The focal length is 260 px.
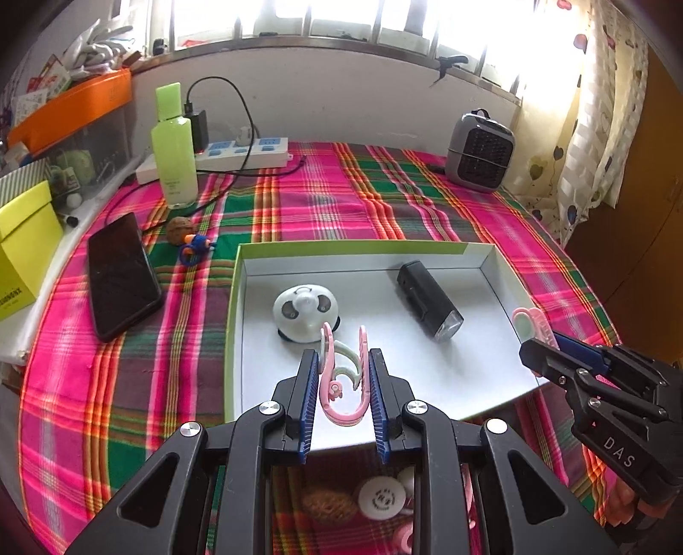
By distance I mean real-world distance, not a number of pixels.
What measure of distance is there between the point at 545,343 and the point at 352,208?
237mm

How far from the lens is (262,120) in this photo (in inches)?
17.47

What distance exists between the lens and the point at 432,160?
18.13 inches

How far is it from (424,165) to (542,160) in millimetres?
407

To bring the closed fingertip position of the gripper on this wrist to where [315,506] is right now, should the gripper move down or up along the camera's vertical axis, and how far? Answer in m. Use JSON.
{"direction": "down", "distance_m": 0.069}

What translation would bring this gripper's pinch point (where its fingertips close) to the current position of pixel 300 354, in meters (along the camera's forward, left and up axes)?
(0.042, 0.027, -0.009)

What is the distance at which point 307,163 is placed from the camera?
0.370 meters

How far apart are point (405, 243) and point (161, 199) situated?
316 millimetres

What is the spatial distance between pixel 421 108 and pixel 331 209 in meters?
0.424

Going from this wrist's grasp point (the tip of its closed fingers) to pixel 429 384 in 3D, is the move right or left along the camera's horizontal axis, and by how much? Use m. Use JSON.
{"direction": "right", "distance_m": 0.062}

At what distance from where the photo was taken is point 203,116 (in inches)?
11.73

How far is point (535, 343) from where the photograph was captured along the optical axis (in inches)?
4.89

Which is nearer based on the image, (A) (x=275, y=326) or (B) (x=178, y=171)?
(A) (x=275, y=326)

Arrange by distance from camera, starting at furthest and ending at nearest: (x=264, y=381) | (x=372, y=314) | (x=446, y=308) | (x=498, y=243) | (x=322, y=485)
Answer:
1. (x=498, y=243)
2. (x=372, y=314)
3. (x=446, y=308)
4. (x=264, y=381)
5. (x=322, y=485)

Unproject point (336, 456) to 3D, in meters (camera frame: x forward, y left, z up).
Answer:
(0.134, 0.003, -0.099)

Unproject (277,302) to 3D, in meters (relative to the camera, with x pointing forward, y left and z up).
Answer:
(0.176, 0.044, -0.008)

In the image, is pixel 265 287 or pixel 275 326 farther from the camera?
pixel 265 287

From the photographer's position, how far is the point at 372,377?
0.099 meters

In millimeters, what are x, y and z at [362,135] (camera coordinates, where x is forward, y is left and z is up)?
(514, -46, 348)

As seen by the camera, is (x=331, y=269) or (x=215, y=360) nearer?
(x=215, y=360)

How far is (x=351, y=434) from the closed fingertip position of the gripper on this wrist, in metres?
0.055

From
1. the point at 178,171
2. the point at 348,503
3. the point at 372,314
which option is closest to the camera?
the point at 348,503

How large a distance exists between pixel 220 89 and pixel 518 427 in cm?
67.0

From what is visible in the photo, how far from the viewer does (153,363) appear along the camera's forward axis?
0.151 metres

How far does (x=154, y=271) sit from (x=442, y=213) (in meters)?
0.327

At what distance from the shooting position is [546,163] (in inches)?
19.31

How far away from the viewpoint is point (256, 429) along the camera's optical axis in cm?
6.6
